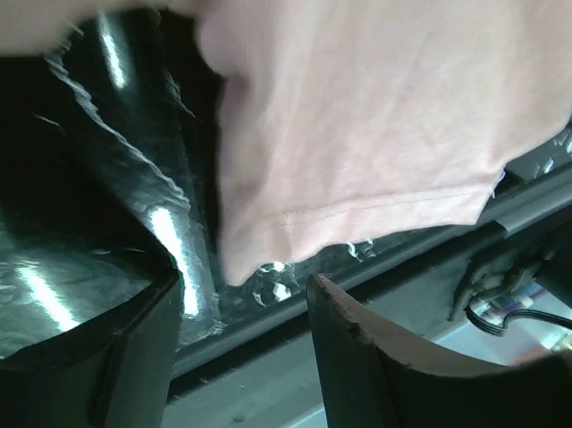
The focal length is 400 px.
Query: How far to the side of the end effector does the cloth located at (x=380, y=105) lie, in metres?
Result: 0.050 right
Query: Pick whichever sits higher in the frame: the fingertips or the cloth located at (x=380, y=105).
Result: the cloth located at (x=380, y=105)
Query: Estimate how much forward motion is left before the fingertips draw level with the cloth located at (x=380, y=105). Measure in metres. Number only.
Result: 0.046
